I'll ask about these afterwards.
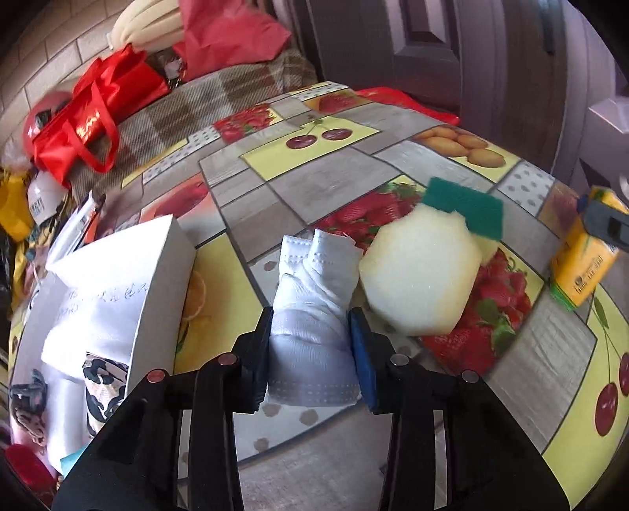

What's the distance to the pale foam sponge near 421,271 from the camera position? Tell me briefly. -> Estimated at 10.6 cm.
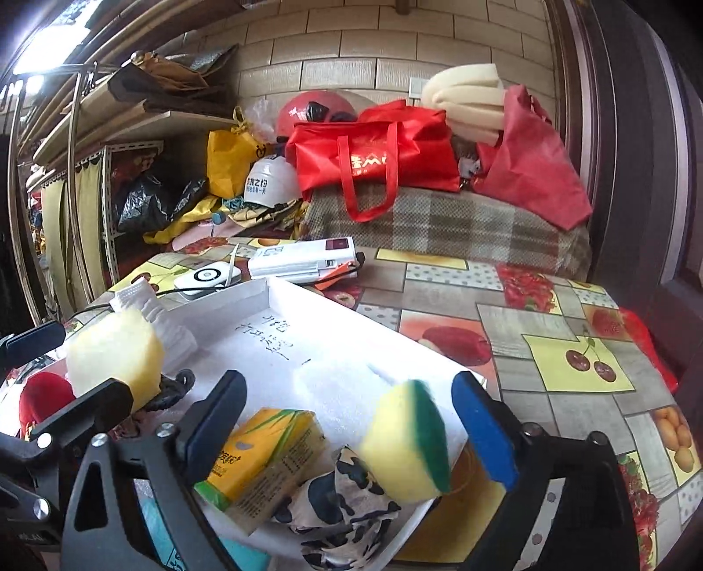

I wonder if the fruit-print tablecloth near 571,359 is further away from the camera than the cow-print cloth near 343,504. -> Yep.
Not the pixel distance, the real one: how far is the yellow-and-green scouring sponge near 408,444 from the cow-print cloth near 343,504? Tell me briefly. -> Around 4.2 cm, point to point.
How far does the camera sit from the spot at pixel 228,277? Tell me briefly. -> The camera is 35.0 cm from the spot at pixel 228,277.
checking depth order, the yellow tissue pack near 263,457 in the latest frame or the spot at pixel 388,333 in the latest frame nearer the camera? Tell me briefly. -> The closer one is the yellow tissue pack near 263,457 in the latest frame.
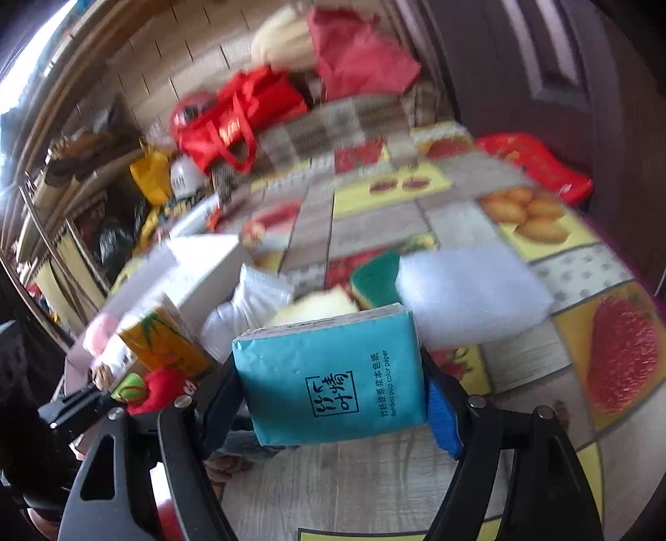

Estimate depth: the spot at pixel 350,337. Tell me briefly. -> Depth: 8.8 cm.
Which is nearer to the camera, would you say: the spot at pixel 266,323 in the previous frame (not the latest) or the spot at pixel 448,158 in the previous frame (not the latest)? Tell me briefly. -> It's the spot at pixel 266,323 in the previous frame (not the latest).
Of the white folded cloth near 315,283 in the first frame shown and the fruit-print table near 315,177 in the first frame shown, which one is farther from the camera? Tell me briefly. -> That's the fruit-print table.
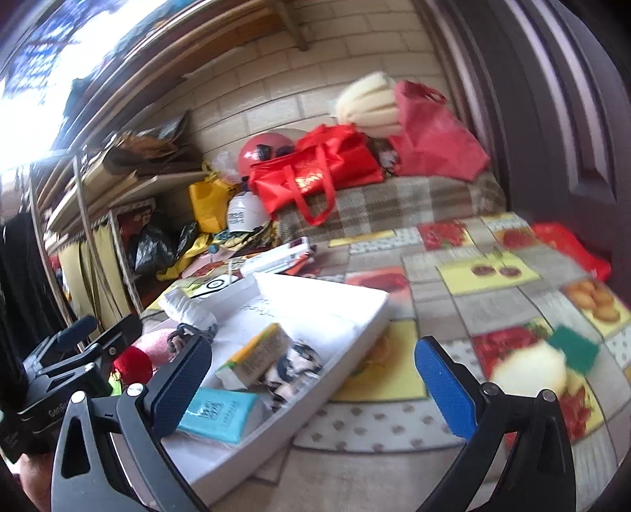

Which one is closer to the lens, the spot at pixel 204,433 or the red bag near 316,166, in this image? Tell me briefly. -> Looks like the spot at pixel 204,433.
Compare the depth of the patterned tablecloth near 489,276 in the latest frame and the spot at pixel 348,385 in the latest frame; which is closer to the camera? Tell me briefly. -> Looks like the spot at pixel 348,385 in the latest frame.
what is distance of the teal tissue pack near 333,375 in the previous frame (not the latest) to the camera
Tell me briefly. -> About 8.8 cm from the camera.
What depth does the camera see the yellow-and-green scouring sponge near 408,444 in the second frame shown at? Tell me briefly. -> The depth is 9.6 cm.
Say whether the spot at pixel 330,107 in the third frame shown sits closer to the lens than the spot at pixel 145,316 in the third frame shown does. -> Nope.
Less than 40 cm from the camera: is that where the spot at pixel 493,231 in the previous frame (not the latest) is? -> Yep.
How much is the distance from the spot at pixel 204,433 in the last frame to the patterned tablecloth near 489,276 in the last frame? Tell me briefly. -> Looks like 38.9 cm.
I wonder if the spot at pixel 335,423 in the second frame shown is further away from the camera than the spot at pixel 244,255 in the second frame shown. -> Nope.
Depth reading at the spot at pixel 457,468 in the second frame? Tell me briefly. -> It's roughly 14.4 cm from the lens.
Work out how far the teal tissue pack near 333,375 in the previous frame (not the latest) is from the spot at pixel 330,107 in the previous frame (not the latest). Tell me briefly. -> Somewhere around 68.5 cm.
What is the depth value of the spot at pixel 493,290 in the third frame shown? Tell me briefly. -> Around 14.6 cm.
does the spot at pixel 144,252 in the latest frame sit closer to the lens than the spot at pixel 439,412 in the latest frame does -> Nope.
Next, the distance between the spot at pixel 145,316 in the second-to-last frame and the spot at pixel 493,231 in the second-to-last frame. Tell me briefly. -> About 28.5 cm, straight-line.
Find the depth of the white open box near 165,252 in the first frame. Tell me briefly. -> Approximately 13.9 cm.
